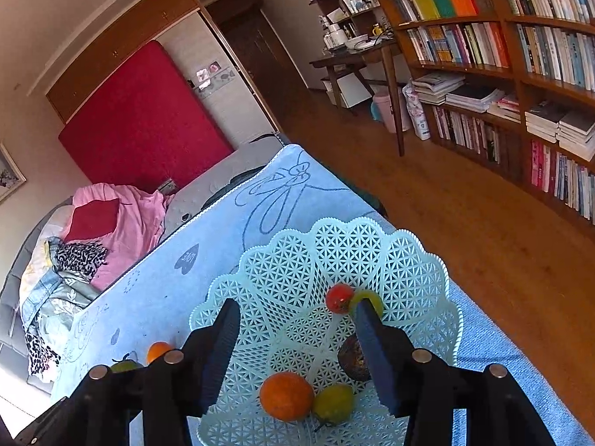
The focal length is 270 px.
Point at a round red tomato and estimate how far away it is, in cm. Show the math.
Position in the image: (338, 297)
Edge pixels: (333, 312), (344, 283)
Size in pixels = √((344 - 333)² + (312 - 283)²) = 31 px
Real size ≈ 2.6 cm
Distance = focal length · real size / size in pixels = 270 · 2.6 / 31 = 22.6 cm
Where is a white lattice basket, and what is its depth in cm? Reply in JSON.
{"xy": [280, 285], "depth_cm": 26.6}
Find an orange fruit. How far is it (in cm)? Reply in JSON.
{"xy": [287, 395], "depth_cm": 16.1}
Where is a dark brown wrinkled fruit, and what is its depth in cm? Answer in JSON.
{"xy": [350, 356], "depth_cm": 17.4}
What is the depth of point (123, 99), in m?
2.326
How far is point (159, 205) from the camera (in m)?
2.017
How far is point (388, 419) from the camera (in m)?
0.128
